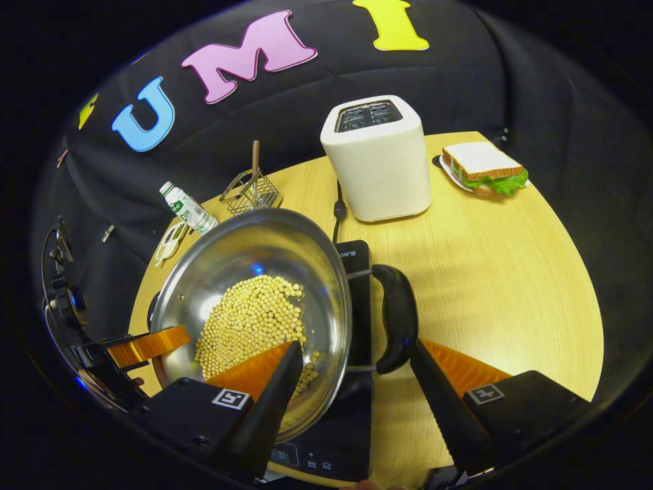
Query: Which sits closer to the camera, the spot at pixel [275, 380] or the toaster at pixel [379, 160], in this frame? Return JSON.
Result: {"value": "spot at pixel [275, 380]"}
Query: Which sits closer to the camera, the spot at pixel [449, 297] or the spot at pixel [450, 96], in this frame? Return JSON.
Result: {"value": "spot at pixel [449, 297]"}
Query: Which sits closer to the camera, the spot at pixel [196, 122] or the spot at pixel [336, 216], in this frame? Return JSON.
Result: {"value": "spot at pixel [336, 216]"}
Query: Which sits closer to the camera, the sandwich at pixel [485, 166] or the spot at pixel [240, 378], in this frame? Return JSON.
Result: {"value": "spot at pixel [240, 378]"}
Query: Report the depth value at the spot at pixel [459, 231]. Give it in inches. Return JSON.
Result: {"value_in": 10}
Query: Could you tell me how far apart the toaster at pixel [379, 160] and the sandwich at pixel [485, 166] really are? Give it in inches. Return JSON.
Result: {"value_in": 7}
Query: Straight-line distance, the spot at pixel [196, 122] to the spot at pixel [275, 380]? Give it in inches. Return JSON.
Result: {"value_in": 33}
